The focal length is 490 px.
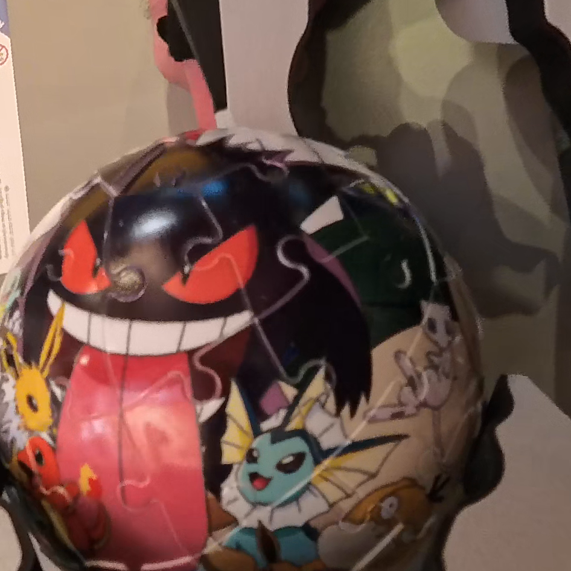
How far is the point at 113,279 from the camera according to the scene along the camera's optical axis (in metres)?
0.08

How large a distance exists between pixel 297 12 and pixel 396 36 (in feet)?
0.37

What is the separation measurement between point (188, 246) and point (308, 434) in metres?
0.04

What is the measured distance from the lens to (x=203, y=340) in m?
0.08

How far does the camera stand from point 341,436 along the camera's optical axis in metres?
0.08

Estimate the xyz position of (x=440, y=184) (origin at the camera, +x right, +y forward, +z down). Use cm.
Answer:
(6.5, 23.2, -3.9)

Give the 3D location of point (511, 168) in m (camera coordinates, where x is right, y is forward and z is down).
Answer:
(0.094, 0.234, -0.044)

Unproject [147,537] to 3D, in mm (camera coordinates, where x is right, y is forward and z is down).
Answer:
(-24, 76, 44)

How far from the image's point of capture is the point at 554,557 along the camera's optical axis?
0.07m

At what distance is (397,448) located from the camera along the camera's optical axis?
8.3cm

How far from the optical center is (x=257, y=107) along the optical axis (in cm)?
15.8

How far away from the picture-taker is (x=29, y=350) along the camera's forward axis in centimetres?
8.5

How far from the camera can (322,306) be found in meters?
0.08

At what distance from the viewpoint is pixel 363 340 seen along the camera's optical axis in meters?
0.08

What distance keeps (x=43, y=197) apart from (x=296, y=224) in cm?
18.7
